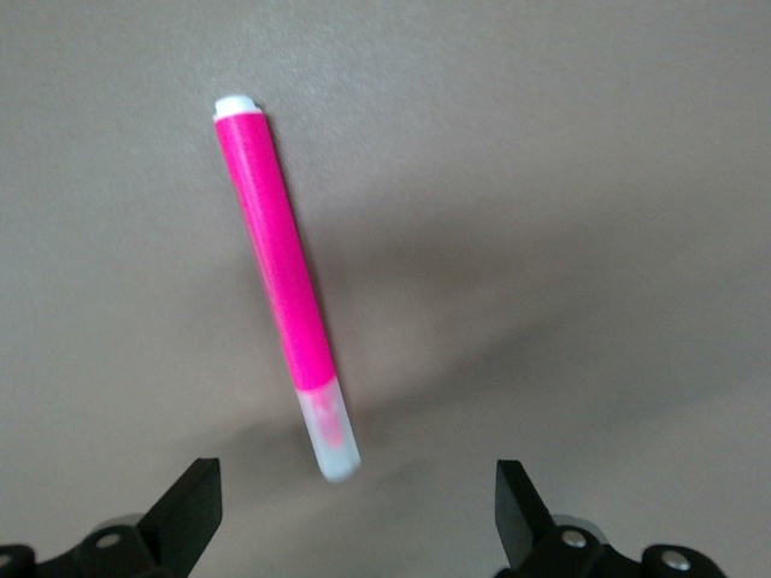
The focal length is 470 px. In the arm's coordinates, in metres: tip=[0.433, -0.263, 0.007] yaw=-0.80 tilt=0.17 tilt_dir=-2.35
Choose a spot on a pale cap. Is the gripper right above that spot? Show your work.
Pale cap: pixel (329, 440)
Where the gripper would land: (361, 452)
Error right in the picture ≈ -0.011 m
Error up in the picture ≈ 0.007 m
Picture right, in the arm's axes = (cos(yaw), sin(yaw)) = (cos(-0.80), sin(-0.80)) = (0.697, -0.717)
Picture up, in the arm's axes = (-sin(yaw), cos(yaw)) = (0.717, 0.697)
Move = error right · picture right + error up · picture up = -0.011 · (0.697, -0.717) + 0.007 · (0.717, 0.697) = (-0.003, 0.013) m
Target = tip + move = (0.433, -0.263) + (-0.003, 0.013) = (0.430, -0.250) m
Length of the move = √((-0.003)² + 0.013²) = 0.013 m
Lined up (within 0.02 m)? 0.013 < 0.02, so yes
